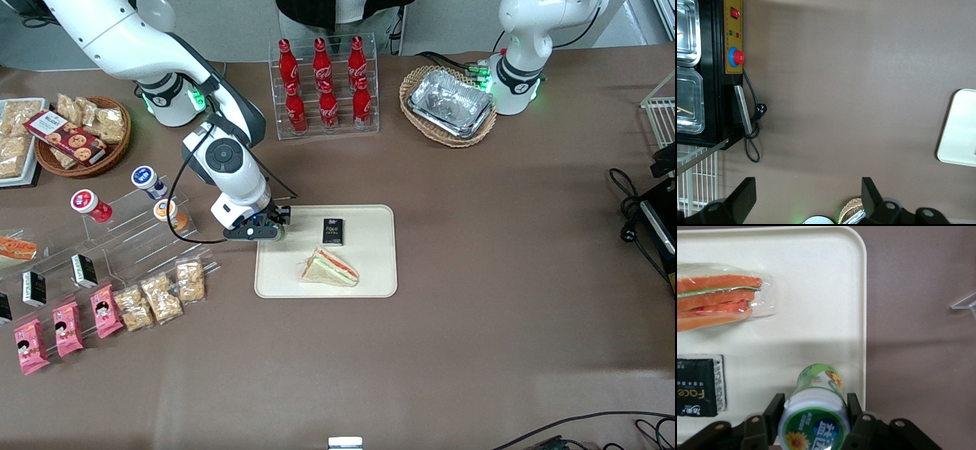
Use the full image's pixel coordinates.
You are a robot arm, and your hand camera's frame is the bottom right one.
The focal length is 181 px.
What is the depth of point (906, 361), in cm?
22.6
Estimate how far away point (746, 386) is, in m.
0.236
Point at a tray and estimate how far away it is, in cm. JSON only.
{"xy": [817, 319], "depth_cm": 22.2}
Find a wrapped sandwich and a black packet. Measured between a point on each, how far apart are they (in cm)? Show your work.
Wrapped sandwich: at (719, 300), depth ≈ 17.6 cm
Black packet: at (698, 385), depth ≈ 21.0 cm
Gap across the image ≈ 10.4 cm
Depth gap = 21.0 − 17.6 = 3.4 cm
Distance = √(gap across the image² + depth gap²) = √(10.4² + 3.4²) = 10.9 cm
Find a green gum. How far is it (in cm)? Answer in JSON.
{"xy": [816, 405], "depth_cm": 12.7}
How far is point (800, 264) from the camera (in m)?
0.215
